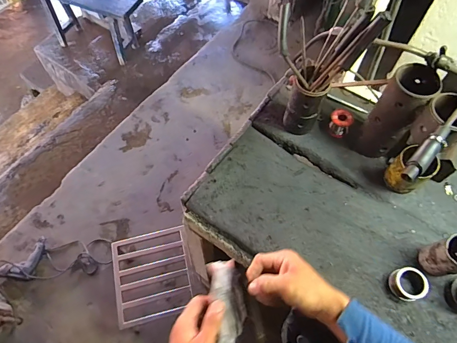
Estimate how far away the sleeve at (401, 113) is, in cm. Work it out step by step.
Endpoints: (431, 67), (358, 152)
True size ≈ 24.8 cm
Apparent size = √((431 − 358)² + (152 − 67)²) = 112 px
Focal length ≈ 330 px
Distance from the camera = focal length × true size ÷ apparent size = 330 × 24.8 ÷ 112 = 73.1 cm
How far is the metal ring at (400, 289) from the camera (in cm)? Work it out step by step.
Endpoints: (387, 284), (429, 284)
True size ≈ 8.5 cm
Apparent size = 429 − 387 = 42 px
Distance from the camera = focal length × true size ÷ apparent size = 330 × 8.5 ÷ 42 = 66.8 cm
